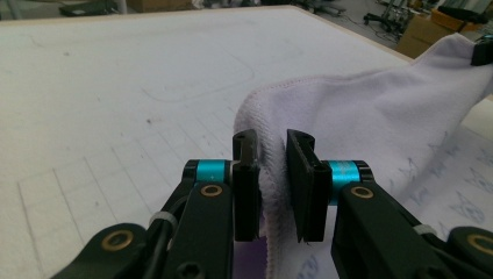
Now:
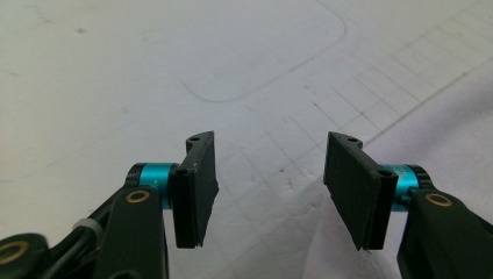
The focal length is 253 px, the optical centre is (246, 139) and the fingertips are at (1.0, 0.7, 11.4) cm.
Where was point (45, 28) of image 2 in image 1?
[38, 49]
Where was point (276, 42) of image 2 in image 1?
[207, 75]
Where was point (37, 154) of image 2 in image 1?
[26, 116]
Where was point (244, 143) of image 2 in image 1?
[182, 122]
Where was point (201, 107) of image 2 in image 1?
[154, 103]
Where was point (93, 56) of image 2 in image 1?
[76, 69]
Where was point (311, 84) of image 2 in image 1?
[228, 98]
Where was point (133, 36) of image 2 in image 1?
[108, 61]
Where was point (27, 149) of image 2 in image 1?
[17, 113]
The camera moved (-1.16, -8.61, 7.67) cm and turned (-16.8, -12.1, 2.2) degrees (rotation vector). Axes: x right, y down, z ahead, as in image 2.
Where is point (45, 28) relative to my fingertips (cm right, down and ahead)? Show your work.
Same point in image 1: (38, 49)
Lens distortion: small
Corrected for the turn = (38, 49) rotated by (16.8, 12.1, -2.2) degrees = (89, -18)
Shift in y = -18 - 28 = -46 px
Pixels from centre = -18 - 139 = -157 px
Depth = (focal length · move down - pixels from centre · move ahead) / shift = (253 · (-8.61) - (-157) · 7.67) / (-46) = (-2178.33 - (-1204.19)) / (-46) = -974.14 / (-46) = 21.2 cm
Right of the camera ≈ -17.0 cm
Down from the camera ≈ -9.4 cm
Offset = (right, down, depth) - fingertips = (-17.0, -9.4, 21.2) - (1.0, 0.7, 11.4) = (-18.0, -10.1, 9.8) cm
Is that point where the fingertips would close? no
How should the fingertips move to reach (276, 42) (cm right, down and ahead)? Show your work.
Same point in image 1: (207, 75)
Lens distortion: small
Corrected for the turn = (207, 75) rotated by (16.8, 12.1, -2.2) degrees = (255, -11)
Shift in y = -11 - 42 = -53 px
Pixels from centre = -11 - 139 = -150 px
Depth = (focal length · move down - pixels from centre · move ahead) / shift = (253 · (-8.61) - (-150) · 7.67) / (-53) = (-2178.33 - (-1150.5)) / (-53) = -1027.83 / (-53) = 19.4 cm
Right of the camera = (x - centre x) · depth / focal length = (276 - 246) · 19.4 / 253 = 2.3 cm
Down from the camera = (y - centre y) · depth / focal length = (42 - 139) · 19.4 / 253 = -7.4 cm
Offset = (right, down, depth) - fingertips = (2.3, -7.4, 19.4) - (1.0, 0.7, 11.4) = (1.3, -8.1, 8.0) cm
Is that point where the fingertips would close? no
